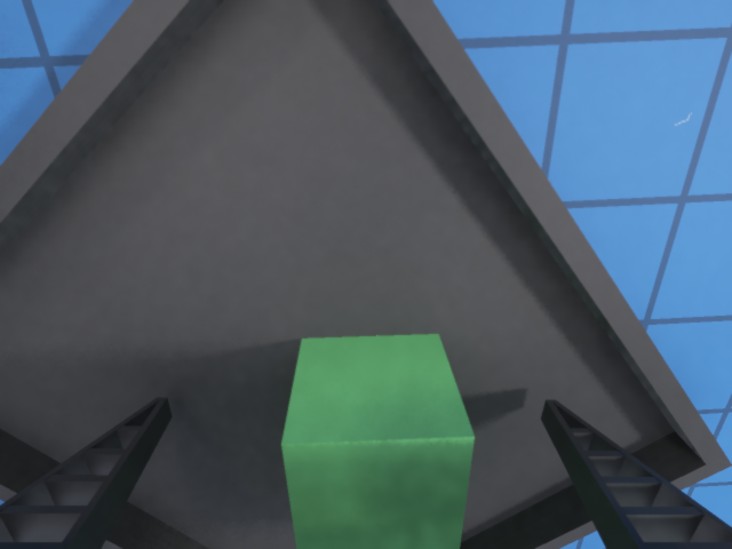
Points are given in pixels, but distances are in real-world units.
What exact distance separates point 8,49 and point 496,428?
0.505ft

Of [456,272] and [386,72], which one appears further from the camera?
[456,272]

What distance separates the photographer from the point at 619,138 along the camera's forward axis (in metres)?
0.09

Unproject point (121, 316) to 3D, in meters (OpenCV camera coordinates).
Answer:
(-0.064, 0.011, 0.105)

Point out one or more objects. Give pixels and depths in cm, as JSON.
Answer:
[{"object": "block", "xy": [376, 445], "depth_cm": 7.9}, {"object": "tray", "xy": [291, 231], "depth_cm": 9.7}]

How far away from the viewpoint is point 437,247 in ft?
0.33

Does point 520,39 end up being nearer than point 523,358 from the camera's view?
Yes

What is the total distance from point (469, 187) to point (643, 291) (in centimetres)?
6.0

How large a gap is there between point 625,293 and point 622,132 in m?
0.04

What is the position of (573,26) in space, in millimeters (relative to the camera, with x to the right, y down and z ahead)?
(43, -51, 83)

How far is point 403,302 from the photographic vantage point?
0.11 m

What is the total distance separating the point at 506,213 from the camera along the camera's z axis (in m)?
0.10

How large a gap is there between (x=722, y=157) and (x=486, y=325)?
6.8 cm

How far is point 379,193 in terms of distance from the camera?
0.308 feet

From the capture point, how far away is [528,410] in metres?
0.12

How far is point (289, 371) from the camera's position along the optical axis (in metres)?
0.12

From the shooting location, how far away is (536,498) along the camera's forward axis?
0.14m

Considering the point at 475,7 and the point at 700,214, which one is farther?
the point at 700,214
